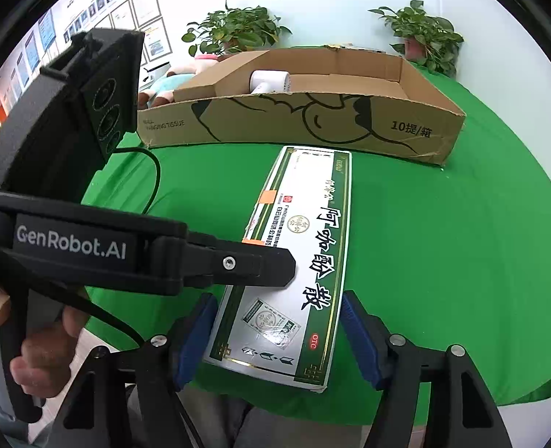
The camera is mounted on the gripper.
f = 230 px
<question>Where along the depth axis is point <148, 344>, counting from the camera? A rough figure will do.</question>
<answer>It's 7 cm away.</answer>
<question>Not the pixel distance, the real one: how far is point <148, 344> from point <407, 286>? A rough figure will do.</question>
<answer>That's roughly 17 cm.</answer>
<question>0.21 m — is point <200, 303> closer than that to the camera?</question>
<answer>Yes</answer>
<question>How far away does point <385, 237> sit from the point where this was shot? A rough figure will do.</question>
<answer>About 18 cm.</answer>
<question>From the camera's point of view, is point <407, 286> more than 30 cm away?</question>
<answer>No</answer>
